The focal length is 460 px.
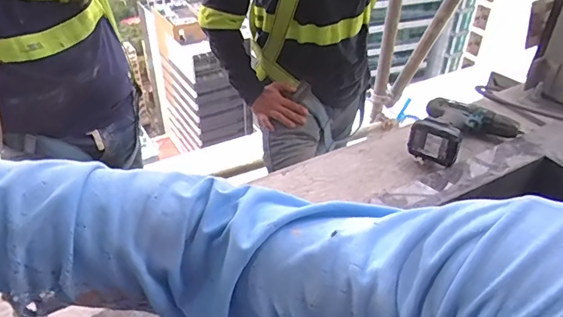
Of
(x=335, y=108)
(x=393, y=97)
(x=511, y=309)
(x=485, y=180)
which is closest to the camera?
(x=511, y=309)

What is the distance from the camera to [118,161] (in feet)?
3.73

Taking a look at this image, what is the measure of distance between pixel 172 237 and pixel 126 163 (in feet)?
3.10

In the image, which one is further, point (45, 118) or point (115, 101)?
point (115, 101)

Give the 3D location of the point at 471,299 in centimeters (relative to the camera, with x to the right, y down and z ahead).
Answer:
(8.9, 6.6, 21.4)

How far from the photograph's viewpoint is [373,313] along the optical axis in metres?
0.24

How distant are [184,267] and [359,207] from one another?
121 mm

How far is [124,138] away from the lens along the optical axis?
114.7 centimetres

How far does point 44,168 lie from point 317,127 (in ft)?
3.21

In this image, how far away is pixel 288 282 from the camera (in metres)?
0.26

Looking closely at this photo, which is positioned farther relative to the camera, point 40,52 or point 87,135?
point 87,135

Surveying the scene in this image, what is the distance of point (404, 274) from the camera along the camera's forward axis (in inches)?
9.34

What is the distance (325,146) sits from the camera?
130.6cm

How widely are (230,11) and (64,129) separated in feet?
1.55

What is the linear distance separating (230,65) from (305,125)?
0.878 feet

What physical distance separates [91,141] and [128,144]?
0.11m

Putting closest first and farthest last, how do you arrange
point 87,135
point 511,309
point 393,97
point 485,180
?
1. point 511,309
2. point 485,180
3. point 87,135
4. point 393,97

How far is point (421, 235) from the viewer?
247mm

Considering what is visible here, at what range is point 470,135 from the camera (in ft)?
2.83

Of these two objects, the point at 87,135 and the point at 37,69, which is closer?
the point at 37,69

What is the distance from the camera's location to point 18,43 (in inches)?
35.39

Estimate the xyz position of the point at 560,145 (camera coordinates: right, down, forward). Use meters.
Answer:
(0.503, -0.024, 0.823)

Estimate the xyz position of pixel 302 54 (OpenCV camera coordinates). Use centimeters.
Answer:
(5.5, -27.4, 120.7)
